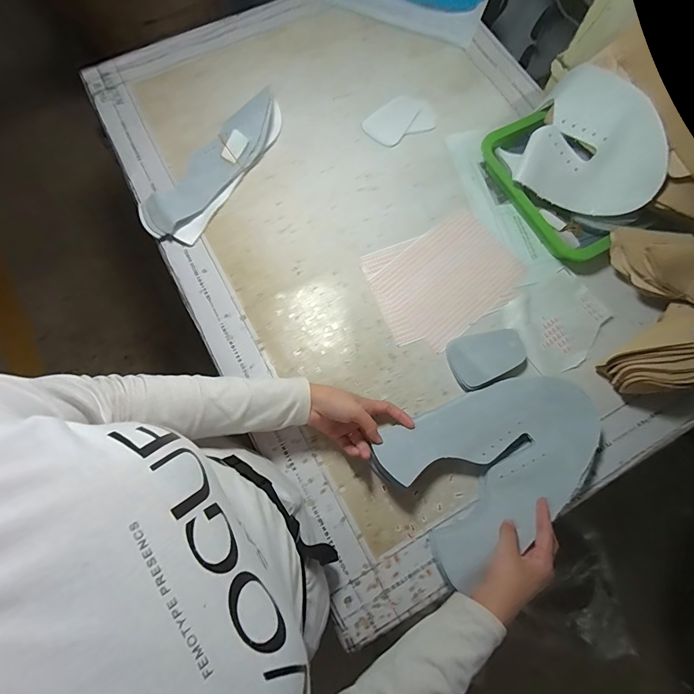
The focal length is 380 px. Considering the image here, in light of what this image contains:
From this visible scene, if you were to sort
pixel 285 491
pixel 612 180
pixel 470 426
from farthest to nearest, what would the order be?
pixel 612 180 > pixel 470 426 > pixel 285 491

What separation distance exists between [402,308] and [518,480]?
27.7 cm

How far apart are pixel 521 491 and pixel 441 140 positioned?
568mm

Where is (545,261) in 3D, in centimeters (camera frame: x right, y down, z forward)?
(30.9, -13.2, 59.5)

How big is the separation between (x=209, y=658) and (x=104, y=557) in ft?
0.231

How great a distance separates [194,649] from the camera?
18.4 cm

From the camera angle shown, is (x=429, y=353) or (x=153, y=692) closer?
(x=153, y=692)

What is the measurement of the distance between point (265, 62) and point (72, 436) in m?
0.734

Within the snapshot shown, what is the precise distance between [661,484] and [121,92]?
2142 mm

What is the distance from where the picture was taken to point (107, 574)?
177 mm

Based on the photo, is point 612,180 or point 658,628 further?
point 658,628

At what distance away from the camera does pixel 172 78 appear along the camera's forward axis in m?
0.685

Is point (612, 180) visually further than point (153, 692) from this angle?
Yes

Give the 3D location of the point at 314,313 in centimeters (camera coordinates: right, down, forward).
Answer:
(-4.9, -5.0, 56.8)

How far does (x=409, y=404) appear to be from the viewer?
531mm

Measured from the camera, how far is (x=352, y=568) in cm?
47.0

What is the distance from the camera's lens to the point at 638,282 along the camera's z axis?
21.44 inches

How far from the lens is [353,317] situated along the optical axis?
0.568 meters

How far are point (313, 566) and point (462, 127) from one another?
0.707 m

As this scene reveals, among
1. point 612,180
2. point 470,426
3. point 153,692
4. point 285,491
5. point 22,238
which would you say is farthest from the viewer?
point 22,238

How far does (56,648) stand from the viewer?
0.148 meters

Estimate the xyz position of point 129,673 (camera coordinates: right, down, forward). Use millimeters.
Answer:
(-91, 136, 160)

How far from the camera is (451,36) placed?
28.58 inches
